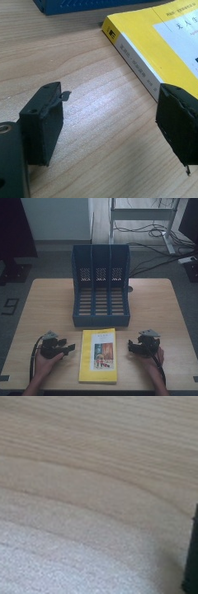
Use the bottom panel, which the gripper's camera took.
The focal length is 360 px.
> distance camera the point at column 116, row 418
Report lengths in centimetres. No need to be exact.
Around 14 cm.
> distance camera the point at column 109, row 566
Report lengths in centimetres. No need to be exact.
Around 11 cm.
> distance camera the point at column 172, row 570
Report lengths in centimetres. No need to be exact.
Around 11 cm.
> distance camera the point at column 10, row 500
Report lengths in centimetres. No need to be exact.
Around 11 cm.
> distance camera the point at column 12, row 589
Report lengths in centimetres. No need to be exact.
Around 10 cm.
